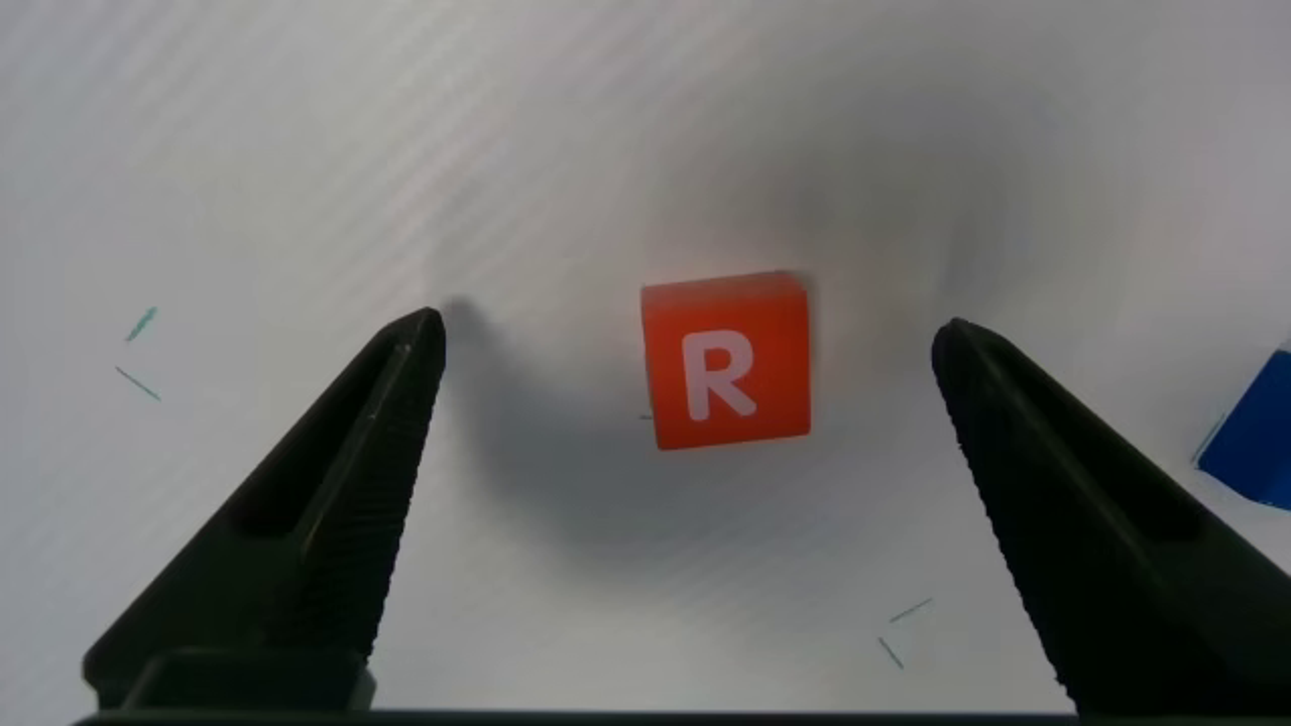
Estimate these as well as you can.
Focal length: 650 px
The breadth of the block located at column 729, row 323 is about 2.9 centimeters.
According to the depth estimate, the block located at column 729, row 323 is 11.4 centimeters from the camera.
